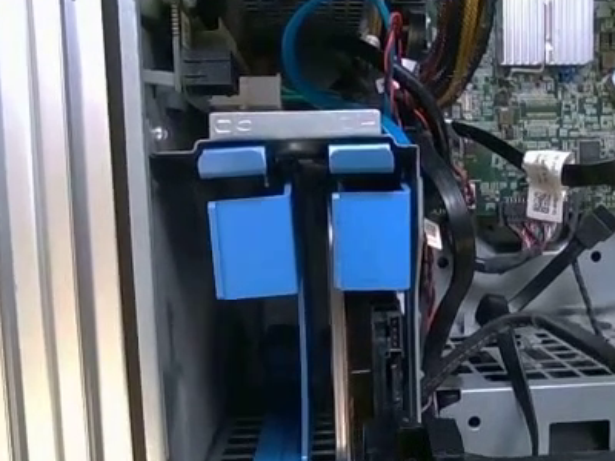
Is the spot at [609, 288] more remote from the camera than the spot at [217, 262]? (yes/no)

Yes.

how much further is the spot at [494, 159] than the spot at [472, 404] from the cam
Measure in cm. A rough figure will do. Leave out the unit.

7

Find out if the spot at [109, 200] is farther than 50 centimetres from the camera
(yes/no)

No.

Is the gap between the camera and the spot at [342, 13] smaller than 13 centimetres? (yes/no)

No.

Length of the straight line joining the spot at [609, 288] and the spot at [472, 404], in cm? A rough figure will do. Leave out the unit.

14

